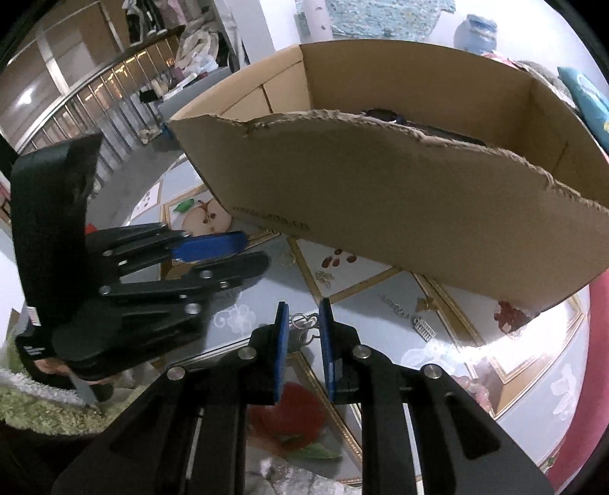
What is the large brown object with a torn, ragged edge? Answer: It is an open cardboard box.
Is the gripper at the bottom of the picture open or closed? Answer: The gripper is slightly open, with a narrow gap between its blue tips.
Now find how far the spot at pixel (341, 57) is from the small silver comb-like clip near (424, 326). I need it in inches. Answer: 11.7 inches
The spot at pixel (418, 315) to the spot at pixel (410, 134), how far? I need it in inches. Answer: 4.5 inches
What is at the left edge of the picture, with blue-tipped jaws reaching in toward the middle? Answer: Another black gripper
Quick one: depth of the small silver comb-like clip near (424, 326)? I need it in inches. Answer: 5.2 inches
